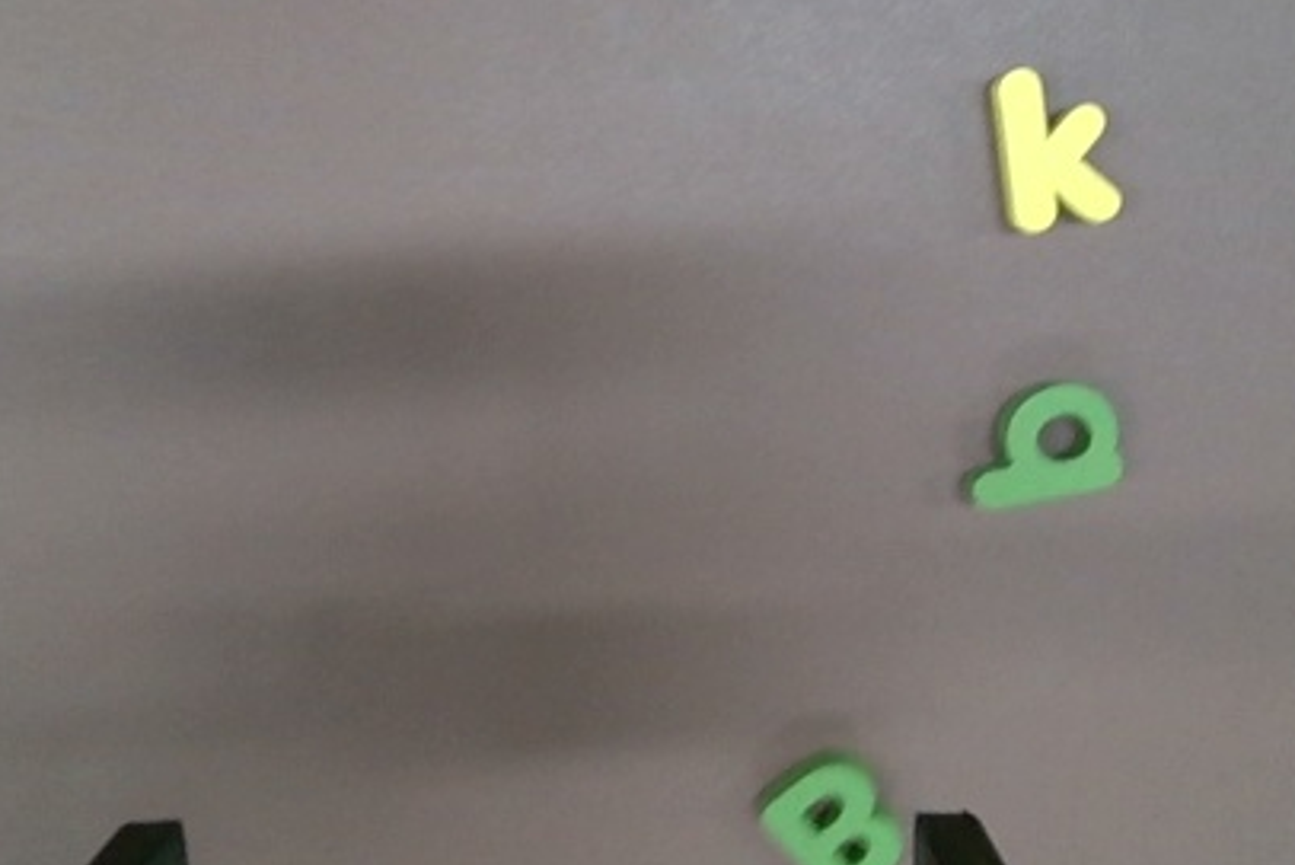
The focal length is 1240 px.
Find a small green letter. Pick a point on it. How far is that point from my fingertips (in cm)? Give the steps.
Where the fingertips would meet: pixel (553, 834), depth: about 16.4 cm
Small green letter: pixel (824, 812), depth: about 28.4 cm
Ahead = object depth - fingertip depth = 28.4 - 16.4 = 12.0 cm
Right of the fingertips: about 5.4 cm
Down from the fingertips: about 3.9 cm
Distance = sqrt(ahead^2 + right^2 + down^2) = sqrt(12.0^2 + 5.4^2 + 3.9^2) = 13.7 cm
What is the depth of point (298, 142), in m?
0.261
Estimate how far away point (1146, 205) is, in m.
0.261
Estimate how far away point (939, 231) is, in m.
0.263
